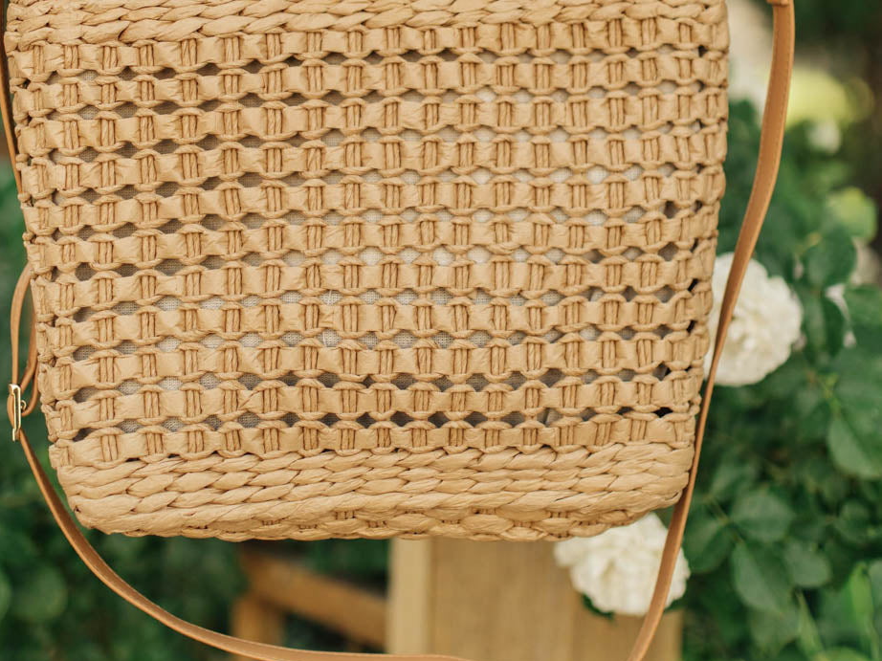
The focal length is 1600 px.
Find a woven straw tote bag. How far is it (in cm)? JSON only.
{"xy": [373, 230], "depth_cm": 79.8}
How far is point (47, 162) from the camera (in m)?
0.80
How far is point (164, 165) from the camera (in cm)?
79.3
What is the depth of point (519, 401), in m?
0.81
